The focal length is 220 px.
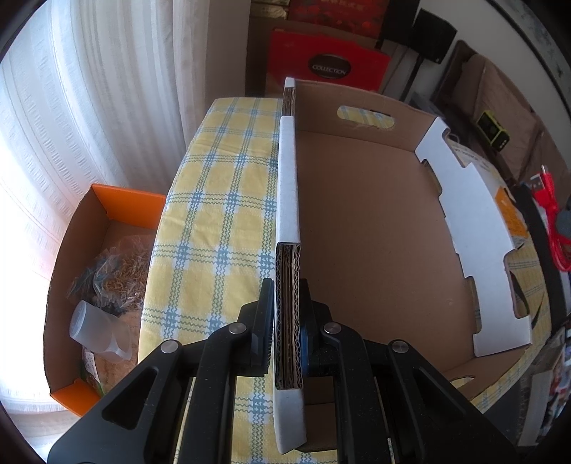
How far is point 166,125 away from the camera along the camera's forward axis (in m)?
0.282

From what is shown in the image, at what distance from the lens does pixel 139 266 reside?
250mm

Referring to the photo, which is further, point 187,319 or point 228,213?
point 228,213

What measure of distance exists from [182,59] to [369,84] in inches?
20.46

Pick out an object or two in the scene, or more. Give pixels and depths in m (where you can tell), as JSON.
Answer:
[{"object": "open cardboard box", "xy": [371, 236], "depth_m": 0.163}, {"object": "orange box", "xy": [96, 286]}]

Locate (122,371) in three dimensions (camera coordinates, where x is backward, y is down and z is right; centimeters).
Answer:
(-18.2, 17.8, -20.6)

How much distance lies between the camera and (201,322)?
0.122 m

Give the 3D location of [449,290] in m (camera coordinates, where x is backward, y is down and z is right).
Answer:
(-0.146, 0.050, 0.142)

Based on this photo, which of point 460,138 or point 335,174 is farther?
point 460,138

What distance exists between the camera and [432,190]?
0.203 metres

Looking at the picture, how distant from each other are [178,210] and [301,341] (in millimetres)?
135

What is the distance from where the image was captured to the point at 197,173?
6.99 inches

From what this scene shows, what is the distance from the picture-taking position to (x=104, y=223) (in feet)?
0.832

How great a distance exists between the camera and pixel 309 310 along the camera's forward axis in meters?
0.088

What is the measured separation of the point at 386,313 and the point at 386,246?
0.053m

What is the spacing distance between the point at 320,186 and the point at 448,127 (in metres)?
0.170

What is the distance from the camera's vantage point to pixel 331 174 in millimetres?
190

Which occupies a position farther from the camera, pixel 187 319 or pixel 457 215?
pixel 457 215
